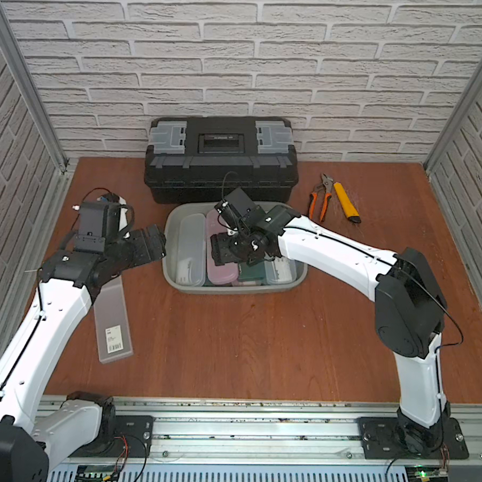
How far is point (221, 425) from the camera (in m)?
0.778
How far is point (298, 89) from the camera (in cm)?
107.6
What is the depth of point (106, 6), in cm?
89.3
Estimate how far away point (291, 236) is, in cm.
61.9
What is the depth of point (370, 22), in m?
0.919
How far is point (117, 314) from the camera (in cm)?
89.9
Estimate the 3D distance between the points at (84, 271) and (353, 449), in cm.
62.2
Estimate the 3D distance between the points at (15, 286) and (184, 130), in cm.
60.7
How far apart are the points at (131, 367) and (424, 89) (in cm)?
103.0
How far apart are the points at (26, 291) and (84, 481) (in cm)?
45.1
